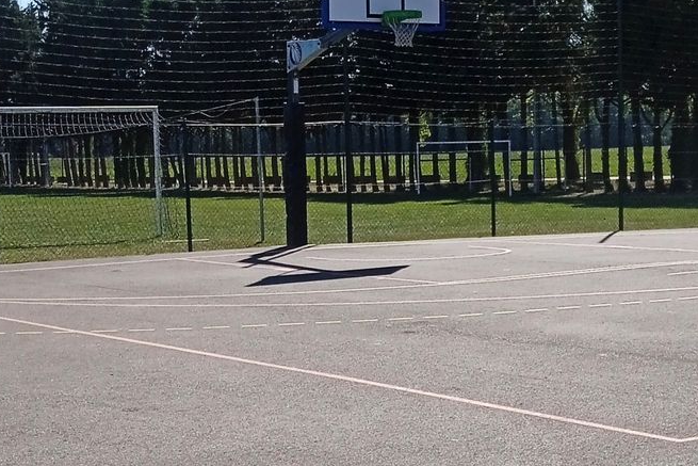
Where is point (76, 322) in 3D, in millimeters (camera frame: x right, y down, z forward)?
(-2584, 848, 11450)

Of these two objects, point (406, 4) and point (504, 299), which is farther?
point (406, 4)

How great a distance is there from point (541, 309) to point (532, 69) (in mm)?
19716

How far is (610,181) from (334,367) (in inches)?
1536

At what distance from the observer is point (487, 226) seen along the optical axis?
85.3ft

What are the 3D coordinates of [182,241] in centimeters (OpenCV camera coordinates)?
(-302, 15, 2196)

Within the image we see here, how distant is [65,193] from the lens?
128ft

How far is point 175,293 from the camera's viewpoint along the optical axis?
1365 cm

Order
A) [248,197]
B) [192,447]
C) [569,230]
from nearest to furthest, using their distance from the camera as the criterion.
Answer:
[192,447], [569,230], [248,197]

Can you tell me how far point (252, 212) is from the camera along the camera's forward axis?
32966mm

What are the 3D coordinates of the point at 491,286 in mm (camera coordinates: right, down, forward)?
(1611, 601, 13574)

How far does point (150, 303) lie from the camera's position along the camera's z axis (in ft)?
42.1

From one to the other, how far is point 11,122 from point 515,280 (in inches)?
791

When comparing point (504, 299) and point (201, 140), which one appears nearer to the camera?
point (504, 299)

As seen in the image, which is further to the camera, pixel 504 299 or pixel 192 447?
pixel 504 299

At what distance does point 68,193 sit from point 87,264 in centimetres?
2204

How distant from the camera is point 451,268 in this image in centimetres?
1579

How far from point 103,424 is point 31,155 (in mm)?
35401

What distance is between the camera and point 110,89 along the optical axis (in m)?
26.1

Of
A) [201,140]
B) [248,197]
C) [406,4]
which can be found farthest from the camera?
[201,140]

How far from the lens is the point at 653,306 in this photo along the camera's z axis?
11.6 meters

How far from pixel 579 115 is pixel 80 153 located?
2120 centimetres

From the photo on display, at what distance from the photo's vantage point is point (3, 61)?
22722 millimetres
